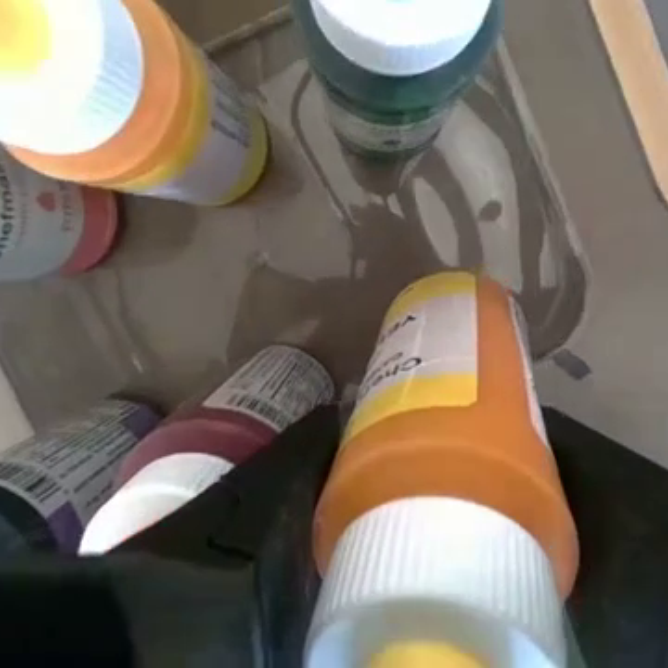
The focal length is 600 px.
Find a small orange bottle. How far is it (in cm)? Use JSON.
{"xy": [446, 544], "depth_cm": 6.4}
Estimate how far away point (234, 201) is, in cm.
18.1
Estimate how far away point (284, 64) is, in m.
0.17
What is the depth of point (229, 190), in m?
0.16
